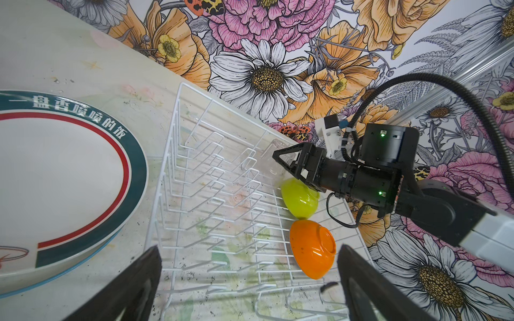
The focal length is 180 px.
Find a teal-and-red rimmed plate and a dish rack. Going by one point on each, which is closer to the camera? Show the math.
Teal-and-red rimmed plate: at (74, 167), depth ≈ 23.3 cm
Dish rack: at (222, 220), depth ≈ 32.7 cm
Compare the depths: 23.3 < 32.7
Closer: teal-and-red rimmed plate
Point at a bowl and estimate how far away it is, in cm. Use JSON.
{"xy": [313, 243], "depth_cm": 37.3}
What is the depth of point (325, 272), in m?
0.376
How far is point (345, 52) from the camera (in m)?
0.544
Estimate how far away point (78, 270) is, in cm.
20.4
